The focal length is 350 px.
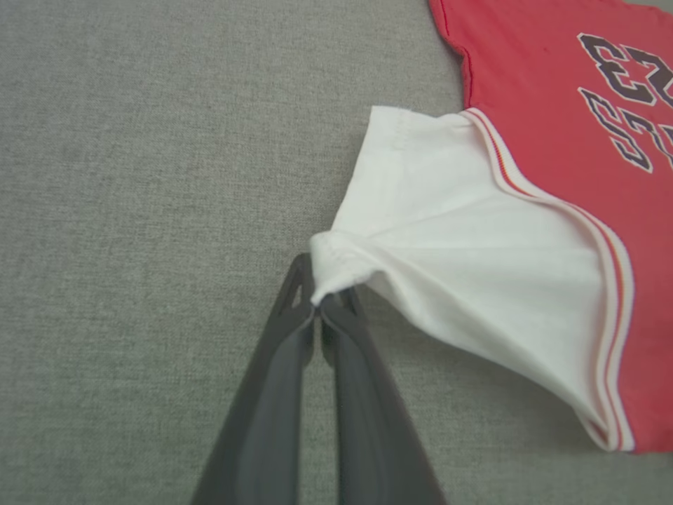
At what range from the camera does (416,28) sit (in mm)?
221

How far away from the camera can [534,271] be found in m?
0.144

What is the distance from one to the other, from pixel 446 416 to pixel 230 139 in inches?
5.71

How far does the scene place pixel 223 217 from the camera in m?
0.136

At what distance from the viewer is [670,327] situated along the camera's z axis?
0.160 metres

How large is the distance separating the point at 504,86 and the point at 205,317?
0.702ft

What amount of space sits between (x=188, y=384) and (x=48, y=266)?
0.068 m

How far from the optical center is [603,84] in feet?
0.787

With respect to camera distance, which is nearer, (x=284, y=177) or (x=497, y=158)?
(x=284, y=177)

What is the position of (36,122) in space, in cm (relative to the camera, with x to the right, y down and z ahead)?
(-13.1, -5.7, 13.2)

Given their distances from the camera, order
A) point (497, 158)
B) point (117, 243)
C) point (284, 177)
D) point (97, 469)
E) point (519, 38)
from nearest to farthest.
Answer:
point (97, 469) < point (117, 243) < point (284, 177) < point (497, 158) < point (519, 38)

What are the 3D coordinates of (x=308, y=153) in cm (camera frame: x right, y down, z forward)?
(-1.3, -4.6, 15.7)

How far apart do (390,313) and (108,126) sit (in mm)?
147

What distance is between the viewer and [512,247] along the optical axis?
149 millimetres

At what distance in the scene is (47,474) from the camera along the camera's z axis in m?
0.096

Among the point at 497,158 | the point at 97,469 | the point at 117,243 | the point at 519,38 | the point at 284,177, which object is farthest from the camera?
the point at 519,38

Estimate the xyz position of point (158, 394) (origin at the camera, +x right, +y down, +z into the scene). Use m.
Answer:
(-0.060, 0.048, 0.111)

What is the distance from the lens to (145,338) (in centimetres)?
11.5

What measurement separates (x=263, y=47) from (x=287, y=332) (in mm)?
171

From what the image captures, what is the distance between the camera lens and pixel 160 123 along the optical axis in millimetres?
146

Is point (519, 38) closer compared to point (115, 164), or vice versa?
point (115, 164)

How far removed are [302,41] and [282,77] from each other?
3.6cm

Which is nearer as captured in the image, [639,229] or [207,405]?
[207,405]
